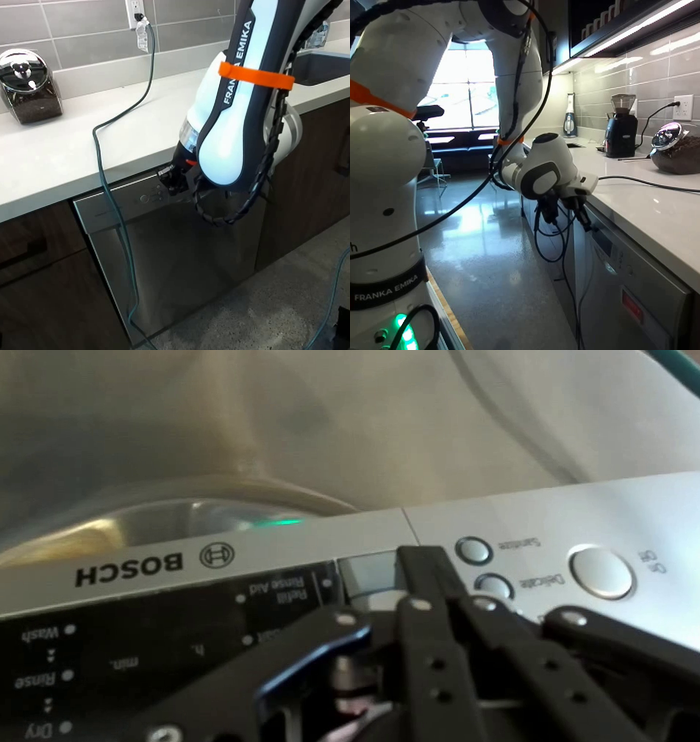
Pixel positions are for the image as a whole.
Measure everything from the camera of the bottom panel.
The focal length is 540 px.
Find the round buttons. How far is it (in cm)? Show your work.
Location: (475, 550)
Opposite edges: (456, 542), (490, 559)
Size in pixels = √((490 − 456)² + (559 − 542)²) = 38 px
Actual size ≈ 1.3 cm
Depth = focal length × actual size / size in pixels = 540 × 1.3 / 38 = 18.5 cm
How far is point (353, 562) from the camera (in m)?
0.185
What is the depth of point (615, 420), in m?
0.282
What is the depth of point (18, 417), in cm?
27.8
